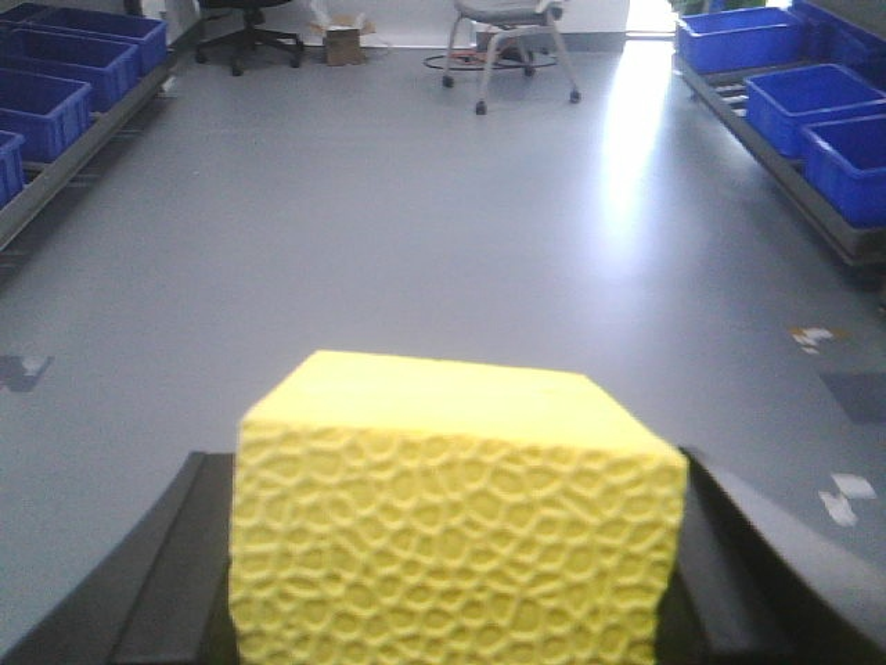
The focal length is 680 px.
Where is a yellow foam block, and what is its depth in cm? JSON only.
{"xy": [457, 514], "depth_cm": 8.4}
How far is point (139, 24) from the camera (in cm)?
314.8
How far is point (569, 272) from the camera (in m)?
2.132
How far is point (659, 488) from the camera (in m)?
0.082
